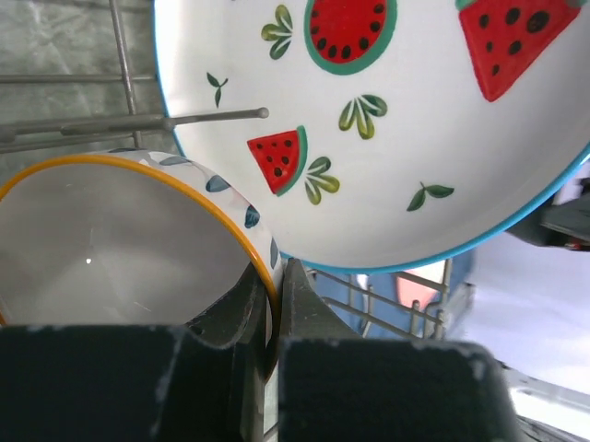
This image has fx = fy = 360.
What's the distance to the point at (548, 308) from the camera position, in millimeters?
Somewhere near 805 mm.

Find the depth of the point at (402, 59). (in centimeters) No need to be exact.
The depth is 14 cm.

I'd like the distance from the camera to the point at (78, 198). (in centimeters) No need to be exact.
Depth: 14 cm.

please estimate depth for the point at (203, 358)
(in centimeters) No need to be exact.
4 cm.

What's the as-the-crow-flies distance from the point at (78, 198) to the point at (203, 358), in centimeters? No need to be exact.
Roughly 12 cm in a straight line.

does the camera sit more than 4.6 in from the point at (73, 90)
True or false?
true

